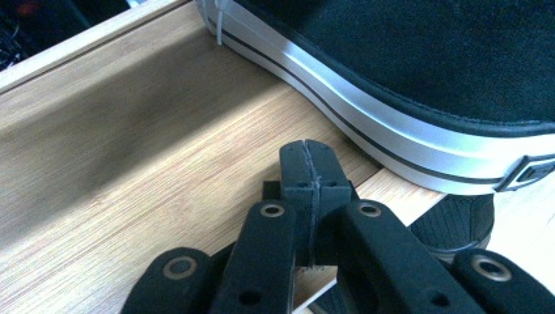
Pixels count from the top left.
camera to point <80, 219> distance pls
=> I'd estimate 12.6 cm.
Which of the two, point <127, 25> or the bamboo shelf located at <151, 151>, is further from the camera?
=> Point <127, 25>, by depth.
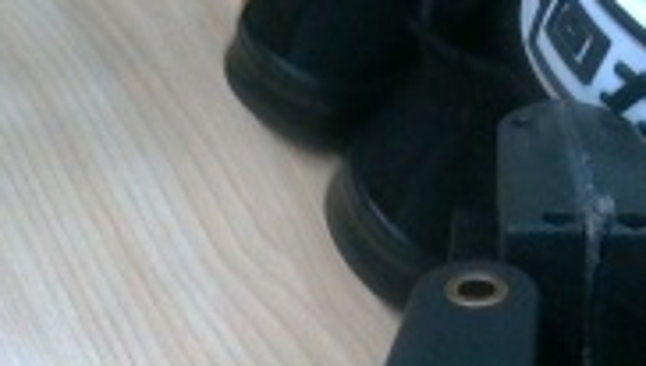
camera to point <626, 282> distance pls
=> I'd estimate 7.7 cm.
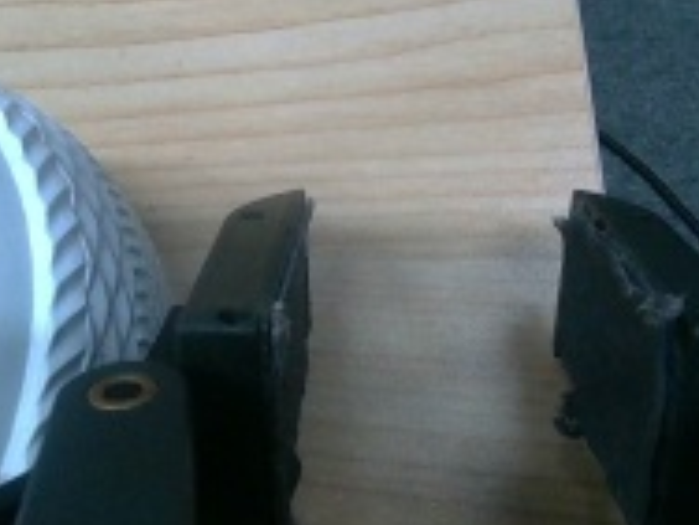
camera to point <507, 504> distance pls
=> I'd estimate 10.5 cm.
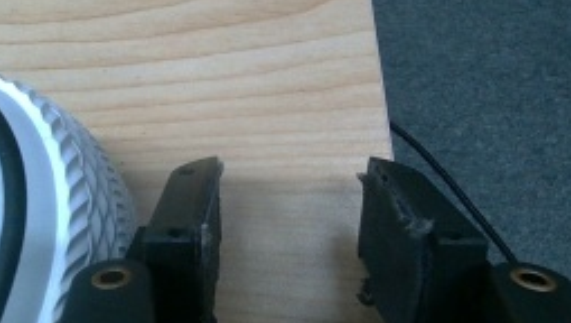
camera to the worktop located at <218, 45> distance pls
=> I'd estimate 14.7 cm.
